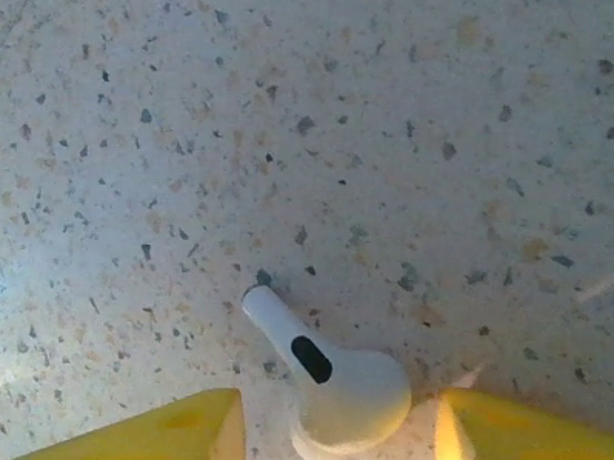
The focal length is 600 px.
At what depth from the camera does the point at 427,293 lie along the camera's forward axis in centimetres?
9.3

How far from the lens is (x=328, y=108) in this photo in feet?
0.314

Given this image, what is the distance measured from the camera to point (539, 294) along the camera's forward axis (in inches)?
3.32

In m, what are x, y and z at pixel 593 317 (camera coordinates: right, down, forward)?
(0.039, 0.012, 0.081)

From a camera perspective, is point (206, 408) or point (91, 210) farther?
point (91, 210)

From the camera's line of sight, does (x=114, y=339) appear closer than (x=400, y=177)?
No

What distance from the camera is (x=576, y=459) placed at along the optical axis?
0.232 ft

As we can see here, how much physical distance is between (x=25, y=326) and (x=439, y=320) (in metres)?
0.102

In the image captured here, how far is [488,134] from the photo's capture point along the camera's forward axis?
3.30 inches

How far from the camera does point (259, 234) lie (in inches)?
4.21

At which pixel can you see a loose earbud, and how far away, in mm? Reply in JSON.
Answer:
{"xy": [342, 399], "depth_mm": 95}

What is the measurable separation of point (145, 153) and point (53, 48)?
0.107ft

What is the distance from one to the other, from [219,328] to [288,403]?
1.9cm

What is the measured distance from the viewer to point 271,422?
4.45 inches

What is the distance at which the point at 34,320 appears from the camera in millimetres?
144

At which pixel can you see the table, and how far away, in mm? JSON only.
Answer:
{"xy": [453, 51], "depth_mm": 84}

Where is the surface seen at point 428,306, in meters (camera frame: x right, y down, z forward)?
(0.019, 0.012, 0.093)

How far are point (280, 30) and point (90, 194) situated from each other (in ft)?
0.185

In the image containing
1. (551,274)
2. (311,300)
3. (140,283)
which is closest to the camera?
(551,274)
